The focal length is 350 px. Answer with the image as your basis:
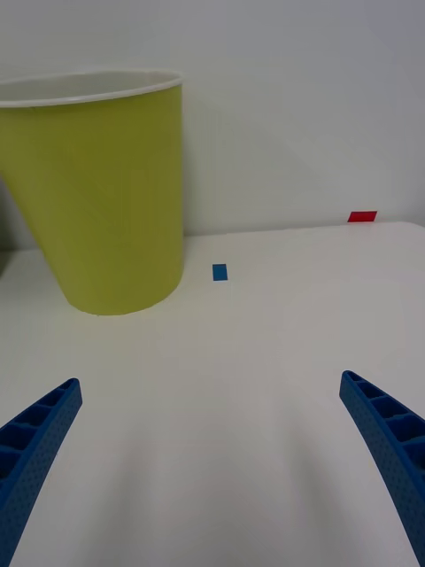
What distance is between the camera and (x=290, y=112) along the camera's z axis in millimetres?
448

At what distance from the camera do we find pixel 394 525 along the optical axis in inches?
8.98

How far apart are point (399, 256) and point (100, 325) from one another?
1.333ft

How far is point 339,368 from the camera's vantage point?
0.332 metres

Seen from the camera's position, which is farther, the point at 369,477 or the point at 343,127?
the point at 343,127

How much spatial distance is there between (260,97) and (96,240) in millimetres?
276

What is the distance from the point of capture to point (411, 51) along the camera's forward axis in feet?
1.362

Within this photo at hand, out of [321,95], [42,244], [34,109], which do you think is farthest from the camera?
[321,95]

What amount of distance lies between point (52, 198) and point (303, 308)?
0.285 m

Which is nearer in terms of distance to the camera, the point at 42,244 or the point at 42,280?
the point at 42,244

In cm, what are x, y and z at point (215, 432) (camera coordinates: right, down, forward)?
(0.4, 12.2, 28.5)

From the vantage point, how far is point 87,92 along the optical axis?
407 millimetres

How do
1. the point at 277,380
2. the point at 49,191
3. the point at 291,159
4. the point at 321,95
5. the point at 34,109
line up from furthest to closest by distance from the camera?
the point at 291,159 > the point at 321,95 > the point at 277,380 > the point at 49,191 > the point at 34,109

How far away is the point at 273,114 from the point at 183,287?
0.252 meters

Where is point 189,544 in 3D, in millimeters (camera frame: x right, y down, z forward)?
(-15, 170, 224)

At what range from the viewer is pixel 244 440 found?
10.97 inches

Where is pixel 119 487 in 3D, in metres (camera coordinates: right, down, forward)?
(-0.067, 0.150, 0.253)

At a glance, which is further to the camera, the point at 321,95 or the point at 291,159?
the point at 291,159

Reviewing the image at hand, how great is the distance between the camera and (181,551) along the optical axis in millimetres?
221

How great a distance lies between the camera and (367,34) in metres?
0.400

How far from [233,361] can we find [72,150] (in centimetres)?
23.7

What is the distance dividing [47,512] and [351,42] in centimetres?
55.1

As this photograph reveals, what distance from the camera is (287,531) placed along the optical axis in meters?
0.228
